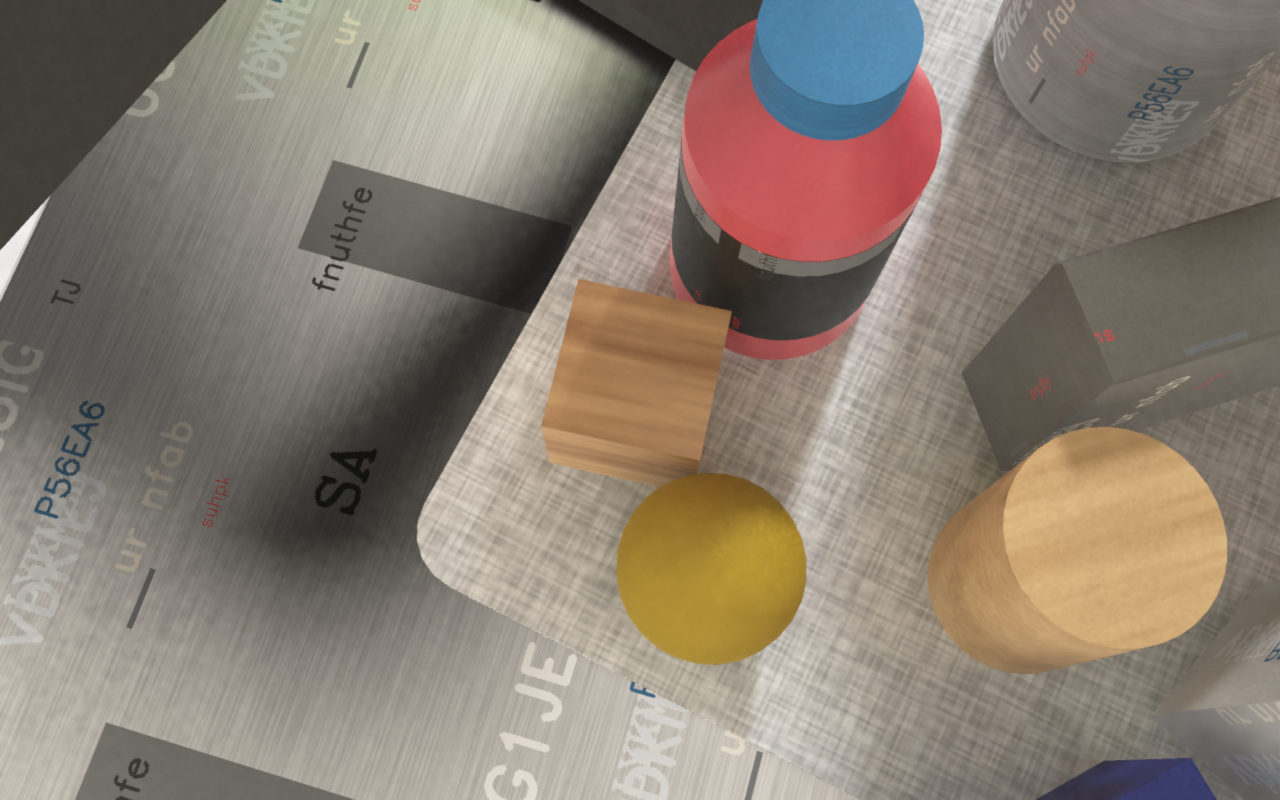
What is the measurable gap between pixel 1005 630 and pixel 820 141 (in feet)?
0.362

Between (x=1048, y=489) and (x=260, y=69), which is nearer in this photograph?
(x=1048, y=489)

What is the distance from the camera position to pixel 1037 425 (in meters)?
0.282

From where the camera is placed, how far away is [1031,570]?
24.2 centimetres

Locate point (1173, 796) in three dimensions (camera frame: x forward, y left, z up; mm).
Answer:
(244, -104, -77)

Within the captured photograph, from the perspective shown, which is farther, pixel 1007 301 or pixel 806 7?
pixel 1007 301

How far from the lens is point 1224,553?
244 millimetres

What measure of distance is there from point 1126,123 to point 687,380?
0.132 m

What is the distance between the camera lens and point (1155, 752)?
0.962ft

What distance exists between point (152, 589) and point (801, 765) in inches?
6.30

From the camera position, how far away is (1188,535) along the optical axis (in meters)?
0.245

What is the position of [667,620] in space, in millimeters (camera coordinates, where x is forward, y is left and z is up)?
(266, -6, -47)

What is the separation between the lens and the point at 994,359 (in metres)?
0.295

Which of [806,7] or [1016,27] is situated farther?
[1016,27]

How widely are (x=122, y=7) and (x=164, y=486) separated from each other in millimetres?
137

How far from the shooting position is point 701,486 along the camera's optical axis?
0.273 meters

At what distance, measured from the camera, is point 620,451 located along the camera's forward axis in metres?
0.284
